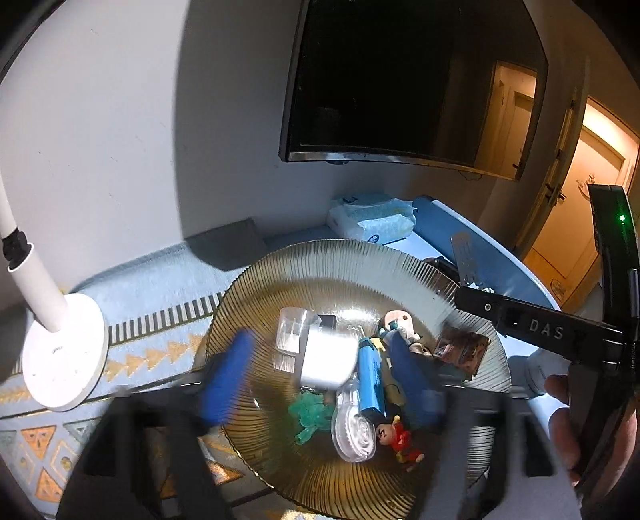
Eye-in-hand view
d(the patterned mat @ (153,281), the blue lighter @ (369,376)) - 276 millimeters
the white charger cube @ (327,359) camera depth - 184 millimeters
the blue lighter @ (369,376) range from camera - 181 millimeters
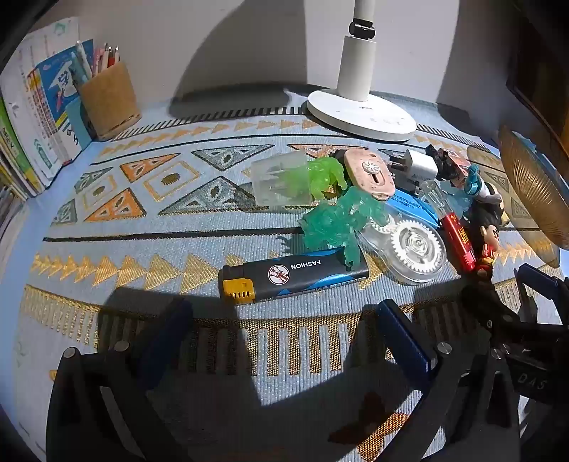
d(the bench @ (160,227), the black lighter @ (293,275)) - 105 millimeters
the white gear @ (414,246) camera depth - 120 millimeters
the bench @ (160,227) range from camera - 144 millimeters
